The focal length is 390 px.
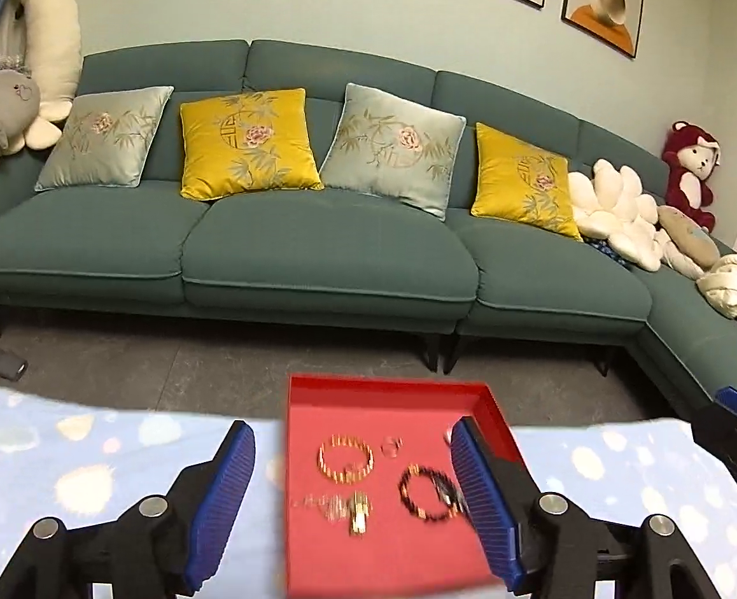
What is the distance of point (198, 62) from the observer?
1143 mm

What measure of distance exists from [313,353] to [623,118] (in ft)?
6.04

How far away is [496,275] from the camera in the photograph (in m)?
0.95

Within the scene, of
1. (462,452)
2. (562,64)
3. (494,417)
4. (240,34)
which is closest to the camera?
(462,452)

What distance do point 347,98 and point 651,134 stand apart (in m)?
1.63

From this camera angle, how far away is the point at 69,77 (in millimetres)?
1027

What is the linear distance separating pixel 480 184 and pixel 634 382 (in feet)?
3.16

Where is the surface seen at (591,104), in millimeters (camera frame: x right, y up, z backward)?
(1052, 941, -1484)

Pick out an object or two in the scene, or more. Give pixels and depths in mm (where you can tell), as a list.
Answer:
- gold bracelet (345, 458)
- dark beaded bracelet (426, 493)
- spotted blue cloth (35, 475): 258 mm
- green sofa (328, 246): 887 mm
- red tray (328, 564): 277 mm
- small ring (391, 447)

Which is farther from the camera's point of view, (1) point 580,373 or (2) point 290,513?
(1) point 580,373

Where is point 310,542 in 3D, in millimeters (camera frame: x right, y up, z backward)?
(-49, -210, -293)

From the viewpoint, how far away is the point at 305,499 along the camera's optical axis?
33.0 cm

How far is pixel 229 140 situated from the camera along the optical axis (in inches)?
40.96

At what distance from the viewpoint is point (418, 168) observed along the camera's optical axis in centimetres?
116.2

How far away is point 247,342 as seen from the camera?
1.10 m

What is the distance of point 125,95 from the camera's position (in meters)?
1.00

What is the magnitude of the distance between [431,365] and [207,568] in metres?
1.11

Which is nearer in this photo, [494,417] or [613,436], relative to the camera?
[494,417]
